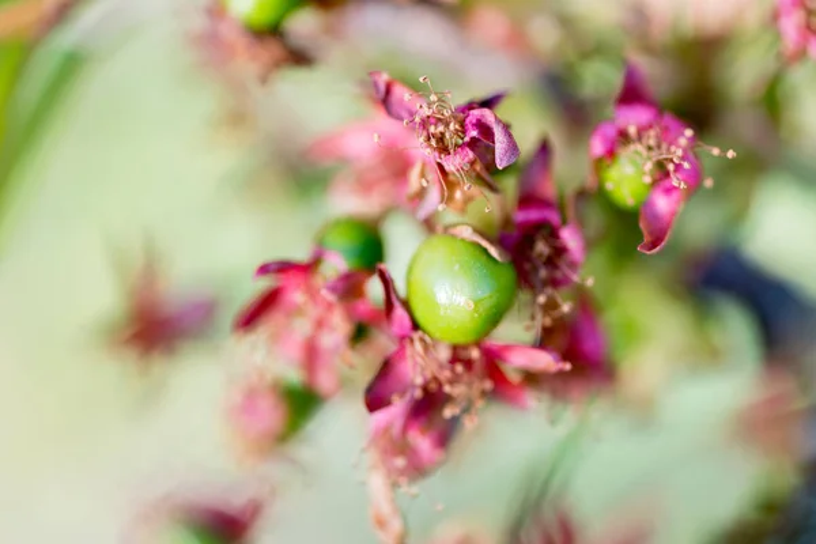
> Depth of the pink petal at (522, 357) from the viewer?
A. 178mm
B. 95mm
B
> Answer this for the image: the green unripe cherry at (459, 289) closer to the camera than the spot at pixel (743, 155)?
A. No
B. Yes
B
> Depth to the flower at (438, 388), please.
A. 101mm
B. 51mm
A
> Let me know the depth of the spot at pixel (453, 199).
A. 95mm
B. 57mm
A
> Let me know the depth of the spot at pixel (484, 29).
A. 128mm
B. 229mm
A
> What's the depth to the spot at pixel (777, 157)?
A. 456mm
B. 890mm
C. 234mm
D. 120mm
D
